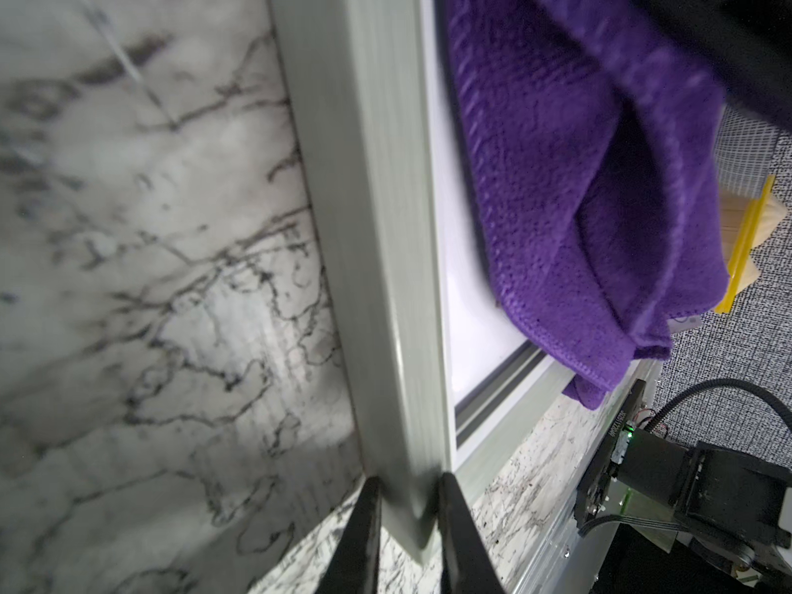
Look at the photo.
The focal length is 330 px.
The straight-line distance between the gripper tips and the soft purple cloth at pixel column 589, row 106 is 0.100 m.
